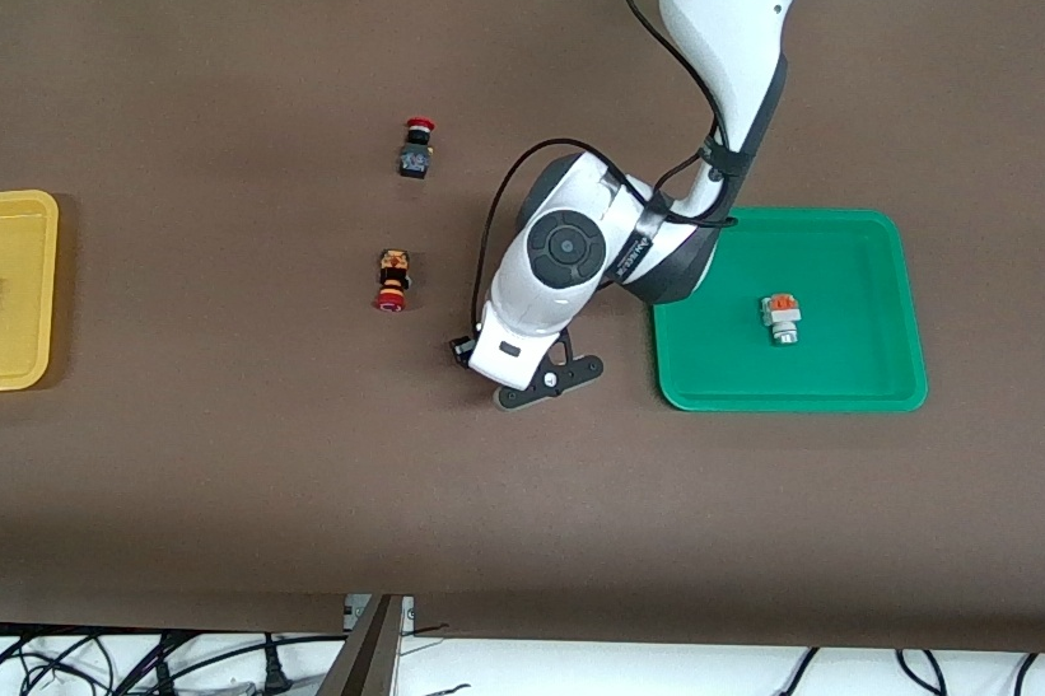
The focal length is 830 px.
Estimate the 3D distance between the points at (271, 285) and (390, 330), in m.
0.167
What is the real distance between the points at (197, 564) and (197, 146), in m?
0.541
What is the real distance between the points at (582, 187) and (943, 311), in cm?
64.2
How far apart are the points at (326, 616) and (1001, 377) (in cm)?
89.2
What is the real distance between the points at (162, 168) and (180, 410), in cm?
33.3
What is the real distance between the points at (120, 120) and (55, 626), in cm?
64.7
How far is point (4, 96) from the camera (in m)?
1.176
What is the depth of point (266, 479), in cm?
100.9
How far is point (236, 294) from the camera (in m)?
1.085
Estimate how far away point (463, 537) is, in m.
0.990
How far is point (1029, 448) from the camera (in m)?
1.023
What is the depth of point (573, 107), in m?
1.173
